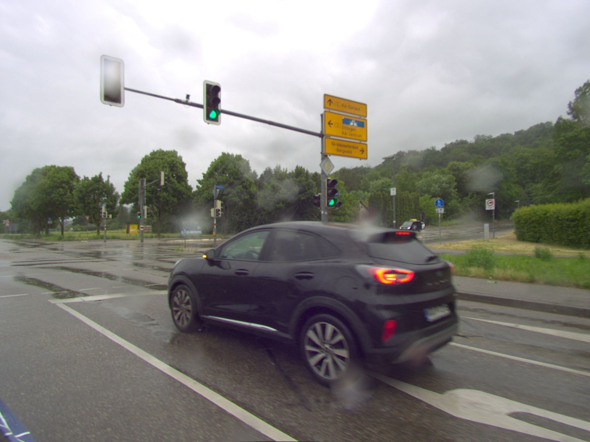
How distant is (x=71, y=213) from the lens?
65.4 meters

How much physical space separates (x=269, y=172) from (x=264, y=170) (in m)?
1.08

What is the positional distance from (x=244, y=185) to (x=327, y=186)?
65.3 ft

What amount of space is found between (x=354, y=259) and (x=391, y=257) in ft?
1.13

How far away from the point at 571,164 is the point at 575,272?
80.6m

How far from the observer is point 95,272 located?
1232 centimetres

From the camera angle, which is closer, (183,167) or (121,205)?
(121,205)

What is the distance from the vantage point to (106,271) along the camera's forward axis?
42.1 ft

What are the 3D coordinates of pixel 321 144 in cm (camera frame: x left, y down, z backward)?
(-109, -304, -1515)

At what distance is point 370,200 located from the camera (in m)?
73.2

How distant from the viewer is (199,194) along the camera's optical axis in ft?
169

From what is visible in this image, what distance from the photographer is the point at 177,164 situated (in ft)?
165

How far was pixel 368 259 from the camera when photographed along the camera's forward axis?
3.15 m

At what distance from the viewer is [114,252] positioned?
23273 millimetres

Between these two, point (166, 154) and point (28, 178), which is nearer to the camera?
point (166, 154)

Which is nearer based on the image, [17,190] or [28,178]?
[28,178]

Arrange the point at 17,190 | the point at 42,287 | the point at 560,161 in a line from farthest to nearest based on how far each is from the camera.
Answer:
the point at 560,161, the point at 17,190, the point at 42,287

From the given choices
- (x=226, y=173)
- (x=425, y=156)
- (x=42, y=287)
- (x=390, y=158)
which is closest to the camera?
(x=42, y=287)

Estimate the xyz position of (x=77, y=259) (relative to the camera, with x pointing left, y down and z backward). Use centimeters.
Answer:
(1050, 183, -1747)

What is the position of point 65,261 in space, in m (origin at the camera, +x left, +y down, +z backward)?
(10.67, 1.82, -16.77)

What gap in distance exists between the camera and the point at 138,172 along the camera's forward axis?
48554mm

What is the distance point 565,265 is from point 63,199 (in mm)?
61641

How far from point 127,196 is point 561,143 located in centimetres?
8106
